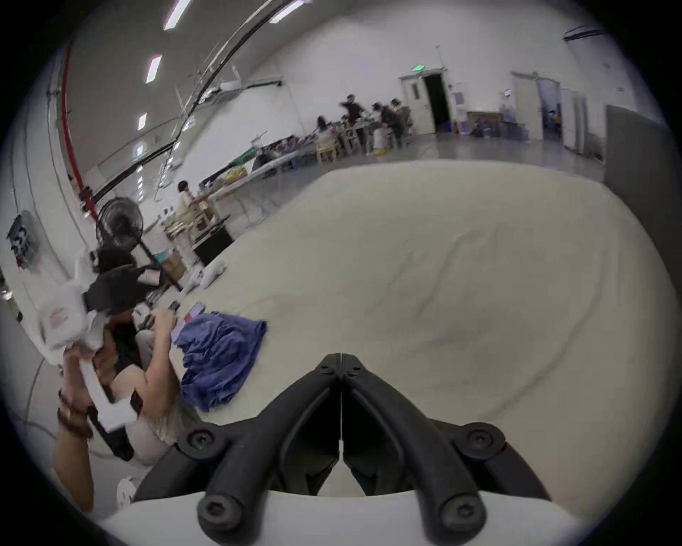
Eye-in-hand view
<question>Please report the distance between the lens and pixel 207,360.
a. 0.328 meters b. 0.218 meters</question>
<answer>a</answer>
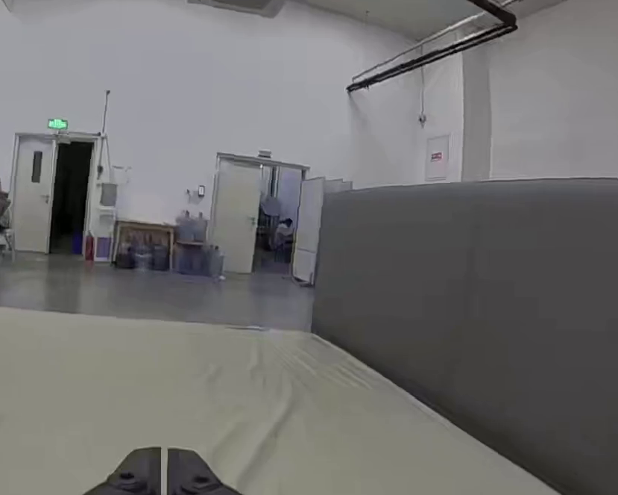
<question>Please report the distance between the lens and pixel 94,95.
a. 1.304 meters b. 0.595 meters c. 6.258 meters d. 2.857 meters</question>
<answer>c</answer>
